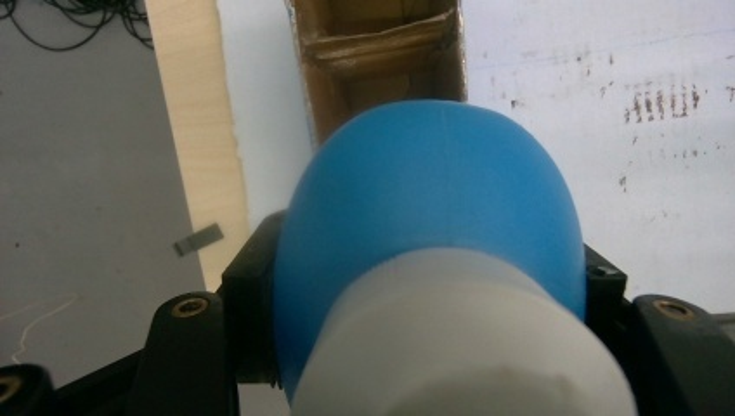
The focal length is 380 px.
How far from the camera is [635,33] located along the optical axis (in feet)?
1.222

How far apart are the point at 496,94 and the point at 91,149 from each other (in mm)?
1210

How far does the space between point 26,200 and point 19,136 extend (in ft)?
0.647

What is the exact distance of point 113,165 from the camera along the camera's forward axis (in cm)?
112.2

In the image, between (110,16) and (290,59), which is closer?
(290,59)

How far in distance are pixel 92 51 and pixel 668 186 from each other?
53.76 inches

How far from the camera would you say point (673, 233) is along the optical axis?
40.6 cm

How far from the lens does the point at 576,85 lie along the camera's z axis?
0.385m

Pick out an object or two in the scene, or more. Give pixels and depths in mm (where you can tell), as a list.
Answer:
- bottle [434, 234]
- box [373, 52]: 281 mm

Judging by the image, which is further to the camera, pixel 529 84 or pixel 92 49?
pixel 92 49

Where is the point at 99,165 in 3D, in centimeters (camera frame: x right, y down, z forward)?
(-81.0, -12.9, 112.6)

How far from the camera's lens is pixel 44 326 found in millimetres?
1239

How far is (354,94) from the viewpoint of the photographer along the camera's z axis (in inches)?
15.70

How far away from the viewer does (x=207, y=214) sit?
463mm

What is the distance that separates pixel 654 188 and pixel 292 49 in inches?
16.36

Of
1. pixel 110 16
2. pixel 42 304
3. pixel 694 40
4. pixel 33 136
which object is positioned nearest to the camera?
pixel 694 40

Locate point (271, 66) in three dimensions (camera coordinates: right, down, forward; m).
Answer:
(-0.106, -0.155, 0.410)

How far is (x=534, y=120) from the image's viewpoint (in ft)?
1.294
